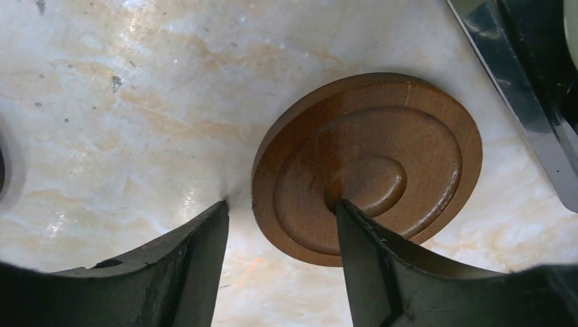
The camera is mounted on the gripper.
### How far left or right should I steer the arm to line up with the wooden coaster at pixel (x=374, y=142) (centimeters)? Leave out the unit. Use signs: + is right.
4.1

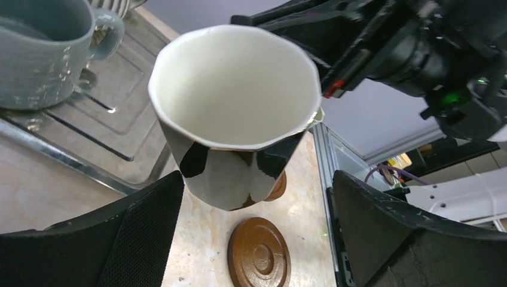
### How far left or right should I steer the arm to line up with the dark cup at pixel (x=46, y=27) (centimeters)? Leave out the unit. Use signs: + is right.
-20.0

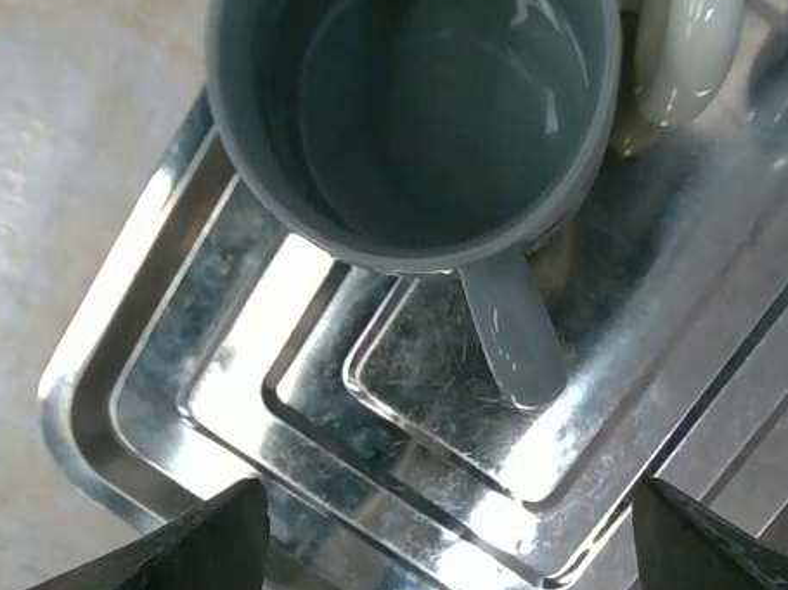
### How far left or right should I steer the arm to line up with the ribbed grey mug at pixel (x=416, y=85) (centimeters)? Leave out the unit. Count right as positive.
-1.3

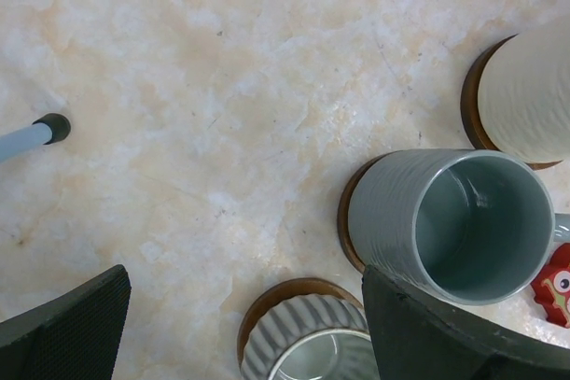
### How far left or right should I steer the arm to line up with the ribbed grey mug at pixel (x=457, y=226) (centimeters)? Leave out the unit. Use signs: + is right.
16.5

